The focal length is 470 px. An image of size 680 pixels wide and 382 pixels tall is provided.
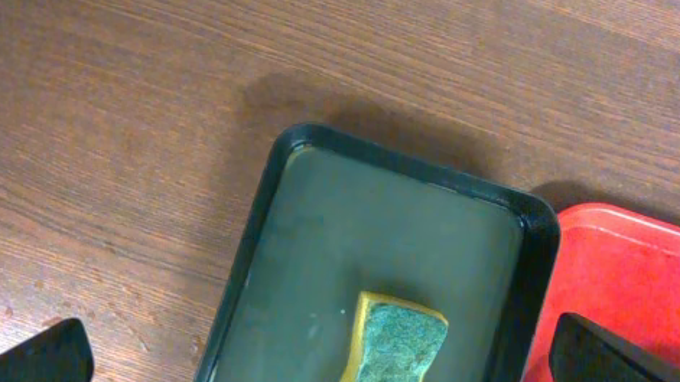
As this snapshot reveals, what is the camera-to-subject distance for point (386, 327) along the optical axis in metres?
0.30

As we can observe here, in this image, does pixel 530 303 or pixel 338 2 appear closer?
pixel 530 303

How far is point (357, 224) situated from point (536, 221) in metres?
0.12

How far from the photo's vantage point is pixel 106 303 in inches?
12.27

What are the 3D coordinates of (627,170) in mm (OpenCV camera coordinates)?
(211, -15, 349)

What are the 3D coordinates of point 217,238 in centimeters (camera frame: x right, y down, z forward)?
(-8.5, 3.3, 32.2)

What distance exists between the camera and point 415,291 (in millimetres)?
325

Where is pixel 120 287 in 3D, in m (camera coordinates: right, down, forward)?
(-0.149, 0.065, 0.314)

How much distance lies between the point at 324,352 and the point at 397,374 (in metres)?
0.05

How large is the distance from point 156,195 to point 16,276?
107 mm

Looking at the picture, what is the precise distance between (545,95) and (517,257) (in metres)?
0.12

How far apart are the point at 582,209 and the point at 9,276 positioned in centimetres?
39.3

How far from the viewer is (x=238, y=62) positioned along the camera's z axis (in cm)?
33.5

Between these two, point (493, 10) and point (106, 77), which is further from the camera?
point (493, 10)

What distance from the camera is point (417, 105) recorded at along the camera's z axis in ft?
1.12

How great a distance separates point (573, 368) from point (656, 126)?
33.7cm

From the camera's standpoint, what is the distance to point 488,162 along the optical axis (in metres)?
0.34

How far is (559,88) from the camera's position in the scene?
35.2cm

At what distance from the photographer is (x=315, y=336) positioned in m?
0.32

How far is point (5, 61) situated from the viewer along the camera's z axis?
1.059 feet
